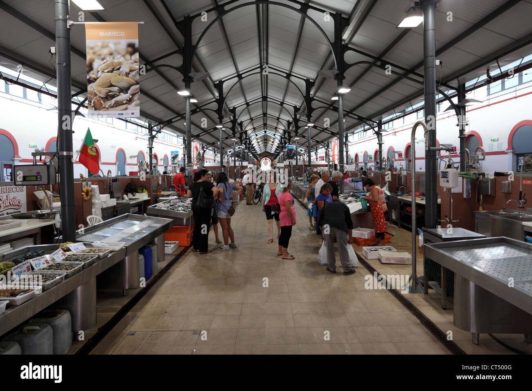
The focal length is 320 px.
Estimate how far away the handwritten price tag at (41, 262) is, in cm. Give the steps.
Opposite edges: (31, 264), (50, 259)
Actual size ≈ 17.1 cm
Size in the image = √((50 - 31)² + (264 - 259)²) = 20 px
Depth = focal length × actual size / size in the image = 320 × 17.1 / 20 = 273.6 cm
